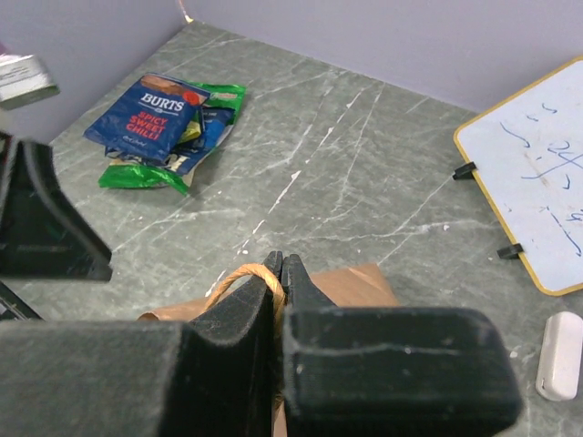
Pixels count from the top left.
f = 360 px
Operator: Compare the depth of pixel (60, 50) and pixel (196, 244); which is closer to the camera?
Robot: pixel (196, 244)
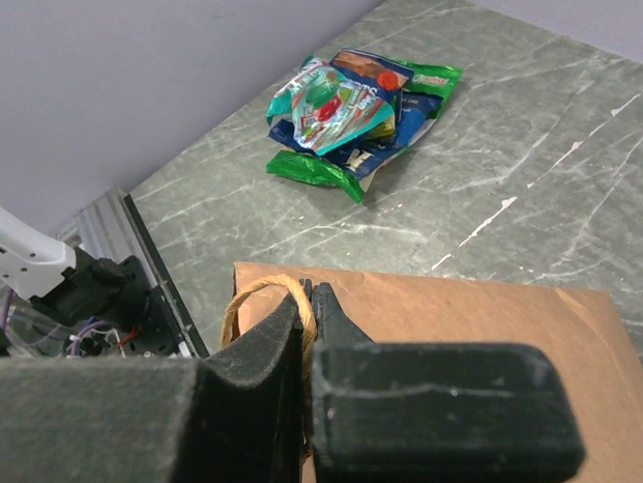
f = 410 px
Operator: Compare the depth of pixel (309, 183) and pixel (111, 262); which is closer to the camera?
Robot: pixel (111, 262)
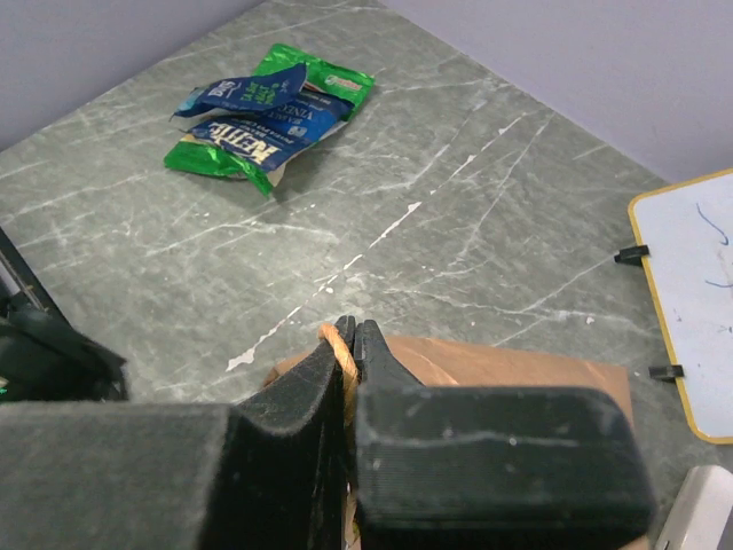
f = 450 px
Operator: Compare the depth of pixel (83, 350) and pixel (537, 162); which is closer to the camera?
Robot: pixel (83, 350)
